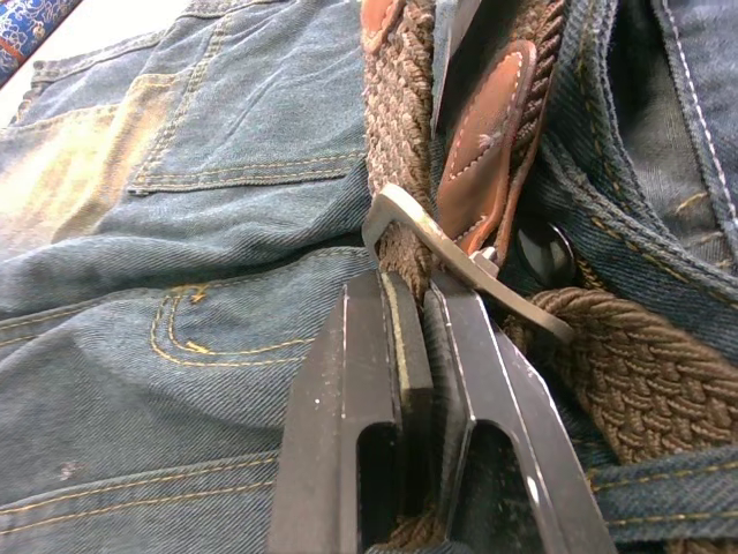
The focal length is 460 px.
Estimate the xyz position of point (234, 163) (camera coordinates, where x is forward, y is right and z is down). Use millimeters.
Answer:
(213, -63, -53)

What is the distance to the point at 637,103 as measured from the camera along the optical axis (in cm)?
13.6

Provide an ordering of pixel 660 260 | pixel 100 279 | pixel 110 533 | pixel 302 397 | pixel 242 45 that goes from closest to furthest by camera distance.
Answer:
1. pixel 302 397
2. pixel 660 260
3. pixel 110 533
4. pixel 100 279
5. pixel 242 45

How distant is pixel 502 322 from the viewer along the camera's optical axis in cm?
8.7

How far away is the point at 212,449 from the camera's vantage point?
139 millimetres

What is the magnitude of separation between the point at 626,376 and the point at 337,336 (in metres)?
0.054

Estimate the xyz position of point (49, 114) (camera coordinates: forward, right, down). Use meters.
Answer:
(0.344, -0.247, -0.125)

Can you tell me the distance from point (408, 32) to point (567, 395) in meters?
0.085

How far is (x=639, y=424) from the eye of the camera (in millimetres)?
80

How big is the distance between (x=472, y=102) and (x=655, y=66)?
0.080 meters

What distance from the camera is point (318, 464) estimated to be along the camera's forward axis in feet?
0.178

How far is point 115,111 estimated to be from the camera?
0.299 meters

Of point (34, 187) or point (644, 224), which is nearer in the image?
point (644, 224)

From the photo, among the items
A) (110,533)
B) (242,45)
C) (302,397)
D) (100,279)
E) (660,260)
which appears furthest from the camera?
(242,45)

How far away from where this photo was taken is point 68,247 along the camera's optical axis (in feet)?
0.625

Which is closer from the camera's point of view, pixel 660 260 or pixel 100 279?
pixel 660 260

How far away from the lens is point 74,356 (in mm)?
165

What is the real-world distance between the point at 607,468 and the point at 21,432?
0.190 meters

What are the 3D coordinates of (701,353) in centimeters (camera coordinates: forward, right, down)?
(7.4, 5.5, 1.3)

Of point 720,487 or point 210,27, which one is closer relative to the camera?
point 720,487

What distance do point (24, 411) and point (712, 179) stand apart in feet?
0.764

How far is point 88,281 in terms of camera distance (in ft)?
0.611

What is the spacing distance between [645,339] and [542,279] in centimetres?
2.5
